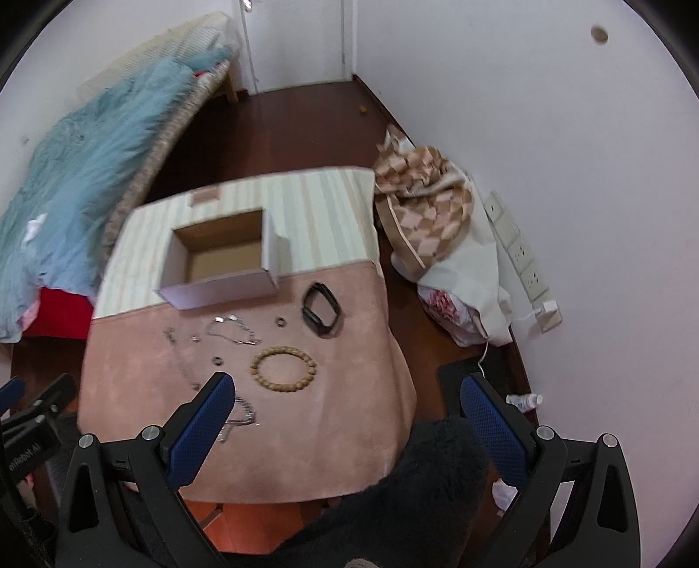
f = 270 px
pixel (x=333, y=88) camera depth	186 centimeters
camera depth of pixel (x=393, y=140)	97 centimeters
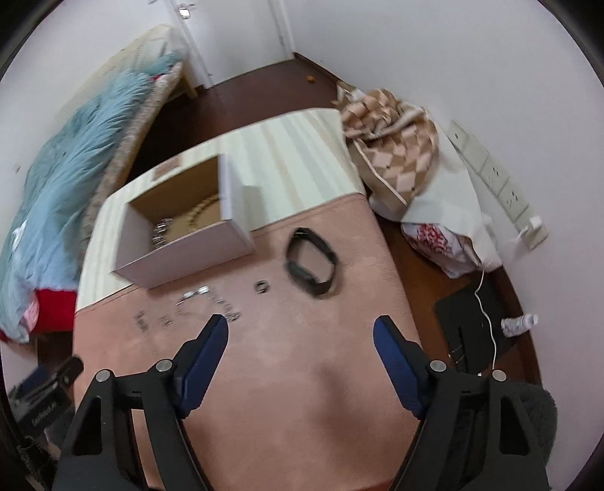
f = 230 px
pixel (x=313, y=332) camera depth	22 centimeters
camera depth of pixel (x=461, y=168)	55 centimeters
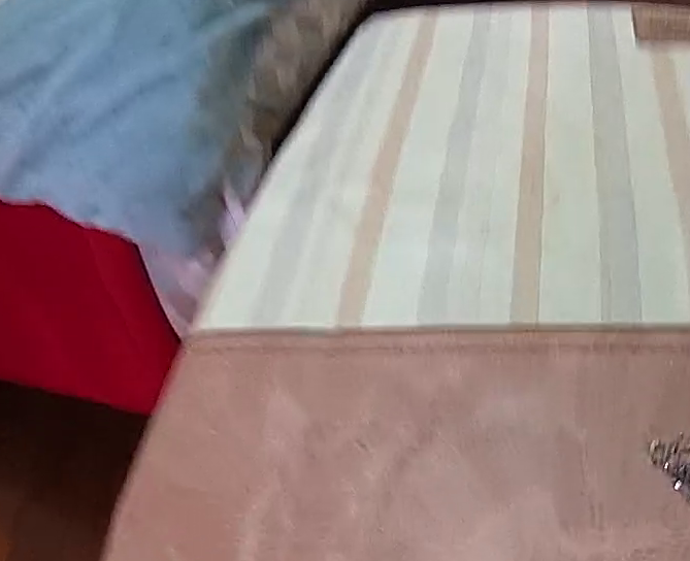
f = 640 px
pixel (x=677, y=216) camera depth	28 centimeters
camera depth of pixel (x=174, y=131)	39 centimeters
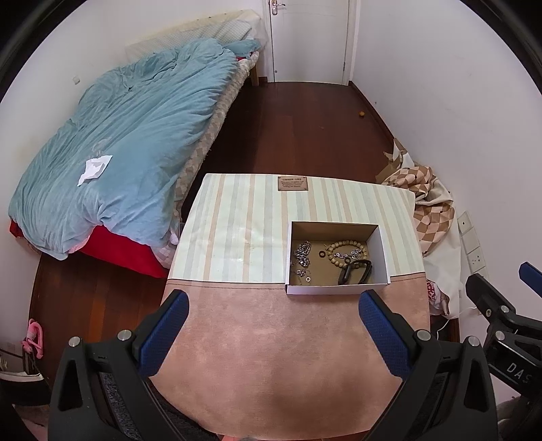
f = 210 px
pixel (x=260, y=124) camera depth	145 centimeters
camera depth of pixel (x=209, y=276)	40 centimeters
